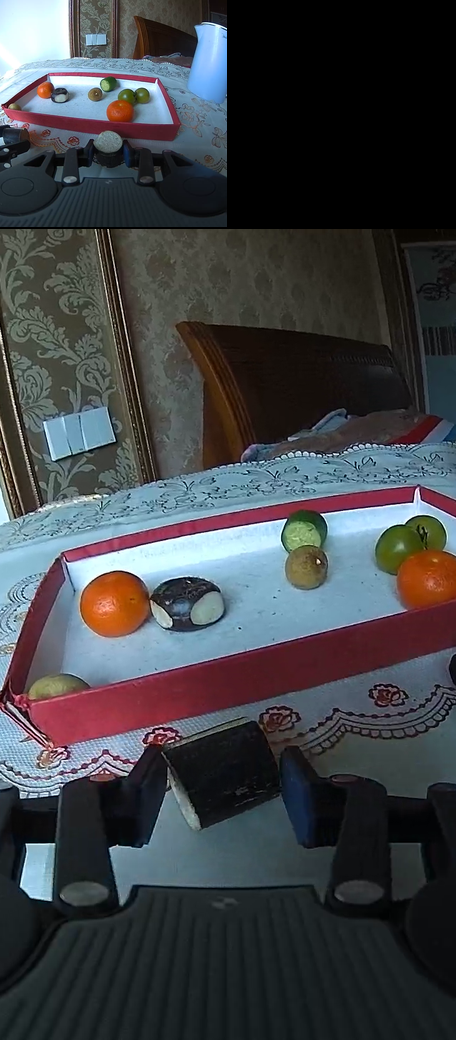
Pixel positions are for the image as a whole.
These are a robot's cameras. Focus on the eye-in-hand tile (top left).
Input: please estimate depth for the red tray seen at (84,125)
(Unit: millimeters) Just the number.
Output: 180
Input: please estimate depth for the brown round fruit seen at (94,94)
(Unit: millimeters) Just the number.
Output: 258
Input: please estimate depth for the surface at (72,46)
(Unit: millimeters) Just the number.
Output: 822
